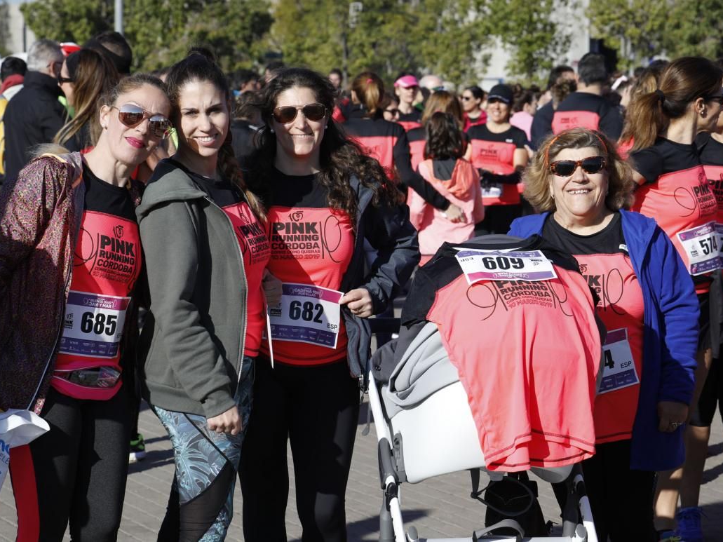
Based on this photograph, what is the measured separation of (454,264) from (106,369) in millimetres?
1239

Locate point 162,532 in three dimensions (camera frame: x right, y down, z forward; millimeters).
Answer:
(-707, 929, 3755)

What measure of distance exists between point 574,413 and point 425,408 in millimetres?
506

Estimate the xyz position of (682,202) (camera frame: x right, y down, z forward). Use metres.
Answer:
(1.53, -0.32, 5.01)

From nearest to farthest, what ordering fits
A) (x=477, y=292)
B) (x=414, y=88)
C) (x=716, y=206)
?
1. (x=477, y=292)
2. (x=716, y=206)
3. (x=414, y=88)

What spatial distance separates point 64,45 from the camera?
8456mm

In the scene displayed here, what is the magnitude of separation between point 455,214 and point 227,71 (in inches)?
1097

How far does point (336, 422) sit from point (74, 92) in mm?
2059

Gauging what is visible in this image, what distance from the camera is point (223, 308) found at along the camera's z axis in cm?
363

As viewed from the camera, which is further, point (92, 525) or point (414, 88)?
point (414, 88)

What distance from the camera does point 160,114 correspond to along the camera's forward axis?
3.69 meters

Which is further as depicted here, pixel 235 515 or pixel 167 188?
pixel 235 515

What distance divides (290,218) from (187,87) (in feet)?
2.19

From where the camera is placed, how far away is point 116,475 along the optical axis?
3.61 m

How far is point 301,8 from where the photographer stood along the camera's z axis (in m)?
55.6

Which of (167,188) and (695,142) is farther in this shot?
(695,142)

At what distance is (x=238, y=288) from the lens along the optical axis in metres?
3.64

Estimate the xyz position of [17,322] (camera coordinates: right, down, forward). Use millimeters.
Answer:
(-1145, 173, 3517)

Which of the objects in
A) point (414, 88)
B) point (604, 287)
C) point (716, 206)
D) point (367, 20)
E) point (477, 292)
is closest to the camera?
point (477, 292)

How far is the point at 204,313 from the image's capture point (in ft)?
11.9

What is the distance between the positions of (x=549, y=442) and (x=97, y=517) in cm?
154

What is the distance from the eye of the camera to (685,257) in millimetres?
5032

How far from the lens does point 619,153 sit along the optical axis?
4.39 m
